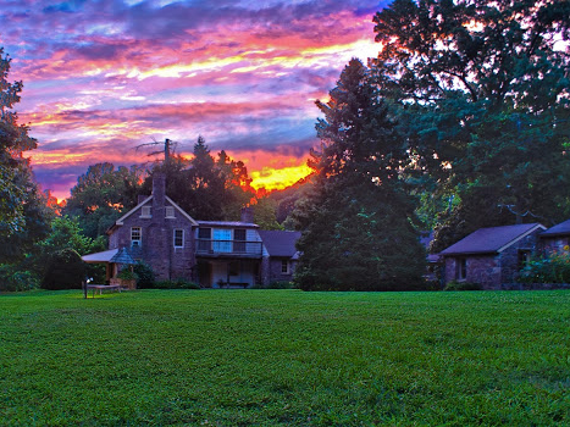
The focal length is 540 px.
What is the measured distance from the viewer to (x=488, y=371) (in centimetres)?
565

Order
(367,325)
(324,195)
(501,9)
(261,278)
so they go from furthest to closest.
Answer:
(261,278), (501,9), (324,195), (367,325)

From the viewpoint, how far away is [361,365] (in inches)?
236

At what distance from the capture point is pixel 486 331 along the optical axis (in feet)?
25.8

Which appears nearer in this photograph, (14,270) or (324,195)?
(324,195)

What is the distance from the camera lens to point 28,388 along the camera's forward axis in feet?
17.2

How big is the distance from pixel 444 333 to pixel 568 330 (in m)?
1.69

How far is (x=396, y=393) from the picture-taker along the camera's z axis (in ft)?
16.6

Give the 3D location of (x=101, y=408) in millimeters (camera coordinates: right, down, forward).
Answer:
(-1602, 1704, 4644)

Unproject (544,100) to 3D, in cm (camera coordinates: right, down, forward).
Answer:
(1617, -704, 3490)

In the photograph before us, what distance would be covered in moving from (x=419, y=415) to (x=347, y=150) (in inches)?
1055

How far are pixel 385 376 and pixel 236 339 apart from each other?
106 inches

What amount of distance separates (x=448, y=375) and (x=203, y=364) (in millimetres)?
2654

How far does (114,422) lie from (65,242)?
4026 cm

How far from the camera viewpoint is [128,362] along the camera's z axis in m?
6.27

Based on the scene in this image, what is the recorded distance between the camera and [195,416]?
447 centimetres

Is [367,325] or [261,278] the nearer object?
[367,325]

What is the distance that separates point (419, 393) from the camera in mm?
5047

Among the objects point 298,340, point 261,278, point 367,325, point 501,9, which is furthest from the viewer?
point 261,278

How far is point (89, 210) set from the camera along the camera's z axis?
6570 centimetres

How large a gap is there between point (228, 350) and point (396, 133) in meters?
26.6

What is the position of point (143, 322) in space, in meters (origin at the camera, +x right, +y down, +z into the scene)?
(-2.60, 2.00, 9.77)
